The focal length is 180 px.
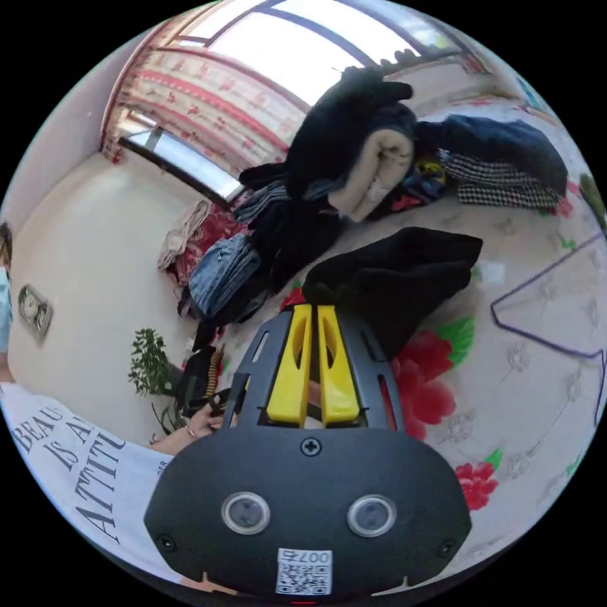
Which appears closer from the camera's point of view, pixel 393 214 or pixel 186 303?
pixel 393 214

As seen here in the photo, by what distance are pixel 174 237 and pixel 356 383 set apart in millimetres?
1456

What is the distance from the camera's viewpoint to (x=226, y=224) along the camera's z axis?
4.301ft

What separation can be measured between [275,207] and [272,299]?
0.344m

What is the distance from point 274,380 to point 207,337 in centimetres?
112.7

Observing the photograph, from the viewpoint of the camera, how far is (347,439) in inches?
1.79

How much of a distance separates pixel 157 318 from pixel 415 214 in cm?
169.8

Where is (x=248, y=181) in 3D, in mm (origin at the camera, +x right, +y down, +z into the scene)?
(-193, -433, 493)

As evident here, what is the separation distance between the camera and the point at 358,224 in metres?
0.534

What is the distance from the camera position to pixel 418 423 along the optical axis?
183mm

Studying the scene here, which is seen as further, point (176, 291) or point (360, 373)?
point (176, 291)

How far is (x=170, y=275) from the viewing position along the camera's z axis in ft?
4.067

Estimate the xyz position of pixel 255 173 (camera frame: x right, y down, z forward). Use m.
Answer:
(-0.168, -0.458, 0.481)

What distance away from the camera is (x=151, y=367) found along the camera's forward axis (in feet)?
2.534

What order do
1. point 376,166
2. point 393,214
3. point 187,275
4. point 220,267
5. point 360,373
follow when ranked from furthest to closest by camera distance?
1. point 187,275
2. point 220,267
3. point 393,214
4. point 376,166
5. point 360,373

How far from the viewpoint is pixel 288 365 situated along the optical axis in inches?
3.09

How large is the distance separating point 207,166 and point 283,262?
1571 mm

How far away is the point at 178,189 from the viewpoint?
130.0 cm

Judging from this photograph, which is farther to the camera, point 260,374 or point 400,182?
point 400,182

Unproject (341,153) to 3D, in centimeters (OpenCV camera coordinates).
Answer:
(7.9, -33.7, 29.1)

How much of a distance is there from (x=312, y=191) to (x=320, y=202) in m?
0.052

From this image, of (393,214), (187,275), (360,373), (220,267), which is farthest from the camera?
(187,275)

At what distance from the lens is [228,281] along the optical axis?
0.614 m
